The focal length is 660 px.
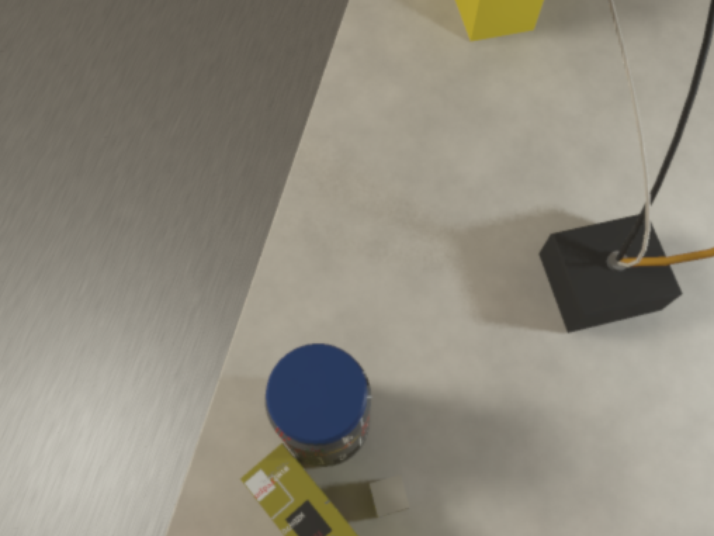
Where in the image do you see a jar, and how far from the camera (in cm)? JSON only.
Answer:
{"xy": [319, 404], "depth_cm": 46.5}

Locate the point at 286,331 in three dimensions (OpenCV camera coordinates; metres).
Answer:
(-0.067, 0.060, 0.624)

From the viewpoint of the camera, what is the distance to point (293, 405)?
0.47 meters

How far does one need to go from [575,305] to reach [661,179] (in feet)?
0.44

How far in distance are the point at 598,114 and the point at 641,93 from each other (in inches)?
2.38

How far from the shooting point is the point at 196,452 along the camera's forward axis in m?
0.58

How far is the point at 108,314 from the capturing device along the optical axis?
1.61 meters

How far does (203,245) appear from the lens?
5.519 ft

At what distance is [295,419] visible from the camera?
1.512 ft

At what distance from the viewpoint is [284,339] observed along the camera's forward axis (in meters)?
0.62

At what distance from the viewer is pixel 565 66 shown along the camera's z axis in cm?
74.1

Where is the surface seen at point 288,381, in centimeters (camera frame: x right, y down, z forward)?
(-4.9, 8.1, 47.1)

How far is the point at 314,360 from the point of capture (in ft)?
1.57
